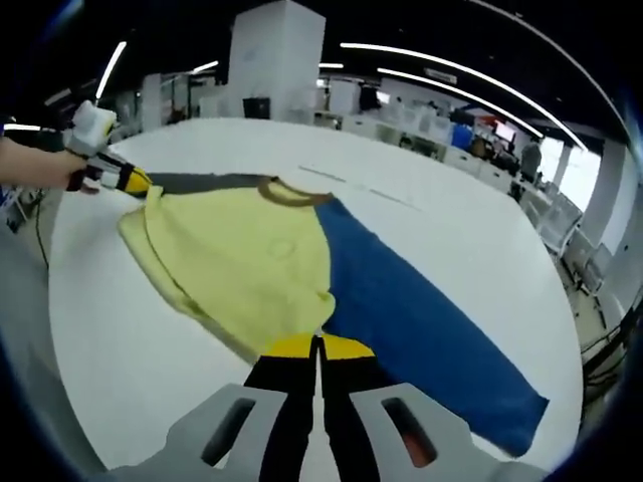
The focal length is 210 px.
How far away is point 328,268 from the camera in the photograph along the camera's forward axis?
22.3cm

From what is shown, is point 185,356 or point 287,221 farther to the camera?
point 287,221

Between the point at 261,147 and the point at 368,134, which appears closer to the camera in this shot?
the point at 261,147

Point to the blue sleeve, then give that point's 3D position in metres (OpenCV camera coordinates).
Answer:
[422,321], at (0.102, 0.079, 0.180)

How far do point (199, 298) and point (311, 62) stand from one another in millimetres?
3601

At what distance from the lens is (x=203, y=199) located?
31.4cm

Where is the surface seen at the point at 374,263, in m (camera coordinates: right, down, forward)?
(0.065, 0.026, 0.239)

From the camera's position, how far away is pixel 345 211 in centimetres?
32.0

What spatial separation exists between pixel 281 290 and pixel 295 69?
3.25m

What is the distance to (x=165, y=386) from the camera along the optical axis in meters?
0.10

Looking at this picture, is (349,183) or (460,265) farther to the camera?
(349,183)

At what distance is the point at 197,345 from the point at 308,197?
0.27 meters

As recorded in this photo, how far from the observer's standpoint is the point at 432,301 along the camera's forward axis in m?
0.20

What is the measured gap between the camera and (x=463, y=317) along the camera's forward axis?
0.18 metres

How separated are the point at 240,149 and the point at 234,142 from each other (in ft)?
0.37

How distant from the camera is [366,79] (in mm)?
4642

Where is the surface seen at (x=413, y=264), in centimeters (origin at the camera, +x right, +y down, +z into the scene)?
(12.1, 2.9, 24.8)

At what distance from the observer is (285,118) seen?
2606 millimetres
